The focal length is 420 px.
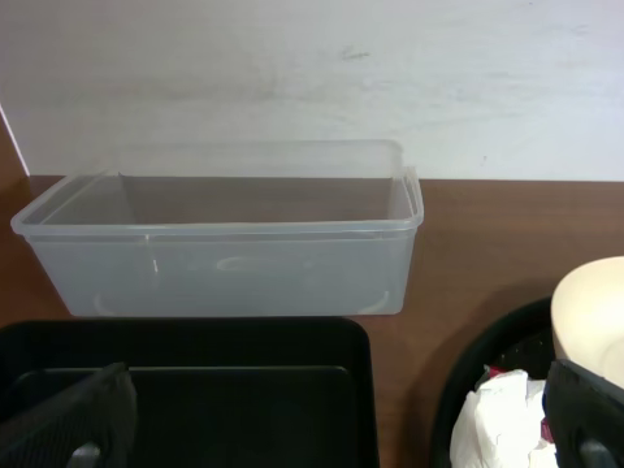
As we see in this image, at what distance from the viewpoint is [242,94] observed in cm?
57.6

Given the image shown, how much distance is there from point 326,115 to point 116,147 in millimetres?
317

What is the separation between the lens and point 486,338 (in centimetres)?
31.3

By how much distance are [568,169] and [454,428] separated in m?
0.49

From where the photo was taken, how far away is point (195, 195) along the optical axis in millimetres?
502

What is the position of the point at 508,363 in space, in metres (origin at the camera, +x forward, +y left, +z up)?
(0.302, -0.146, -0.096)

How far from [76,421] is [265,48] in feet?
1.76

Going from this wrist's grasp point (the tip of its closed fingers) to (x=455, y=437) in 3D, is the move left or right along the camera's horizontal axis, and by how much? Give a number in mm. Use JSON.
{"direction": "right", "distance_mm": 73}

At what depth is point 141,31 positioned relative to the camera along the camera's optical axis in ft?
1.80

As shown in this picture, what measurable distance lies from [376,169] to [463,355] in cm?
20.8

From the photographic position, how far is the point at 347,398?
0.28 m

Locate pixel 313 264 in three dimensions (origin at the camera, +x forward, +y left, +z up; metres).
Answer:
(0.322, -0.002, -0.023)

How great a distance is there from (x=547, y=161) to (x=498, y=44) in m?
0.18

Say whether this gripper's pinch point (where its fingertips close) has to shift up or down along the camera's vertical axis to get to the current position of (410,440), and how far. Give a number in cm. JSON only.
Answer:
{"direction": "down", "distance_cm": 9.7}

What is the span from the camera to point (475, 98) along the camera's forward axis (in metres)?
0.54

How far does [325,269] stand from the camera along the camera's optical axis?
32.5cm

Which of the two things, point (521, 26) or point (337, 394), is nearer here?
point (337, 394)

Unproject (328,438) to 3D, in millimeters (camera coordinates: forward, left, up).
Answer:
(261, -10, -128)

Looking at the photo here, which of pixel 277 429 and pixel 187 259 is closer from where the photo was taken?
pixel 277 429

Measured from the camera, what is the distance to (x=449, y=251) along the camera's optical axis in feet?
1.45

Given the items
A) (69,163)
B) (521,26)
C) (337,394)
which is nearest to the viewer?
(337,394)

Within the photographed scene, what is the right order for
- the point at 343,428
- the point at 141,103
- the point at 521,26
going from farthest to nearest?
the point at 141,103, the point at 521,26, the point at 343,428

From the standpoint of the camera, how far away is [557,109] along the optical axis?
532mm

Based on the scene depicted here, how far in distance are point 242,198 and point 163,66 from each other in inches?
8.70

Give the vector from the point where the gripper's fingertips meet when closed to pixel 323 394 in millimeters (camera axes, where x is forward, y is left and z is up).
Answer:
(195, -2, -77)

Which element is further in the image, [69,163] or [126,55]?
[69,163]

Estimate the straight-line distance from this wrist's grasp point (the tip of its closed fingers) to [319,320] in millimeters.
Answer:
193
